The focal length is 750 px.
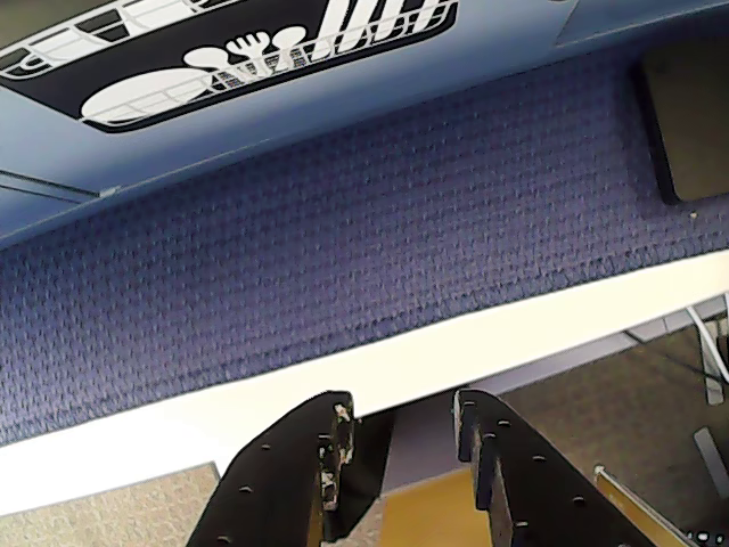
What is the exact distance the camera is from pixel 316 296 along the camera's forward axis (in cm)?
31.0

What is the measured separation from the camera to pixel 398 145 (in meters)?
0.301

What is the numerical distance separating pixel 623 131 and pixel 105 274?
22.4cm

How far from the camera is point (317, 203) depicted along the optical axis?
305 mm

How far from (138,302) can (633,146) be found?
0.217 m

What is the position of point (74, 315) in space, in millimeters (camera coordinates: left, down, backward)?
(137, 20, -316)

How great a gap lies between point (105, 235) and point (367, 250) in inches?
4.38

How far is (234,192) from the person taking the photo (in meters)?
0.305

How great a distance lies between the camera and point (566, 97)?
0.975 ft

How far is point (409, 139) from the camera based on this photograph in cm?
30.1

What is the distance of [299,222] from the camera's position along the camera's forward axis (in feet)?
1.004

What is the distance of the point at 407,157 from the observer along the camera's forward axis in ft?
0.989

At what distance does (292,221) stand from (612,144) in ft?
0.440

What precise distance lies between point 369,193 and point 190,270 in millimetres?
82

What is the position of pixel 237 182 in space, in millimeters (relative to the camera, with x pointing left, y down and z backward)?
(63, -35, -305)

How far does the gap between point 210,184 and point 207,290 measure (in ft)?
0.145

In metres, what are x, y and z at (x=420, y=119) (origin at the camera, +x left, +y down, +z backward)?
(-0.012, -0.060, -0.299)

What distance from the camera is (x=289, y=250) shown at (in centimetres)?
30.8
